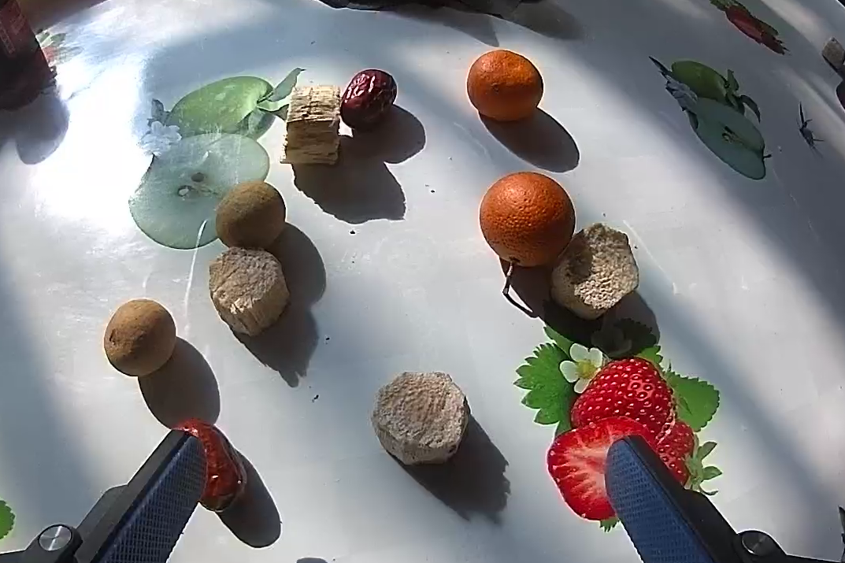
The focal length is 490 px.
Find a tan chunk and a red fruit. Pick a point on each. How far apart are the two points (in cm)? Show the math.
Tan chunk: at (423, 427), depth ≈ 12.9 cm
Red fruit: at (217, 463), depth ≈ 12.5 cm
Gap in the image plane ≈ 5.9 cm
Depth gap = 12.9 − 12.5 = 0.4 cm
Total distance = √(gap in the image plane² + depth gap²) = √(5.9² + 0.4²) = 5.9 cm
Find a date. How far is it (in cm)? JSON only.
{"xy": [368, 97], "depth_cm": 17.5}
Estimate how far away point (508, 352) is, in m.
0.157
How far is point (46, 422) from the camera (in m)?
0.138
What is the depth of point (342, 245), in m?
0.169
